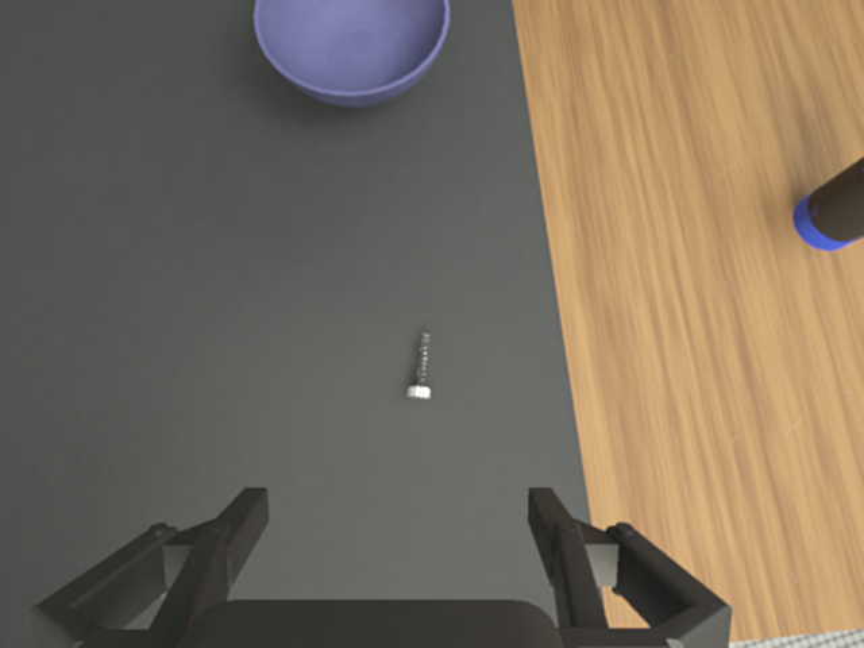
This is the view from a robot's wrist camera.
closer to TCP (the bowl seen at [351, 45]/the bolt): the bolt
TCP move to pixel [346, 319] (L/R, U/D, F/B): 1.8 inches to the left, 1.2 inches up, 7.8 inches forward
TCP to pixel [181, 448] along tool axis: 6.4 inches
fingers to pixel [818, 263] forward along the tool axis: 8.4 inches
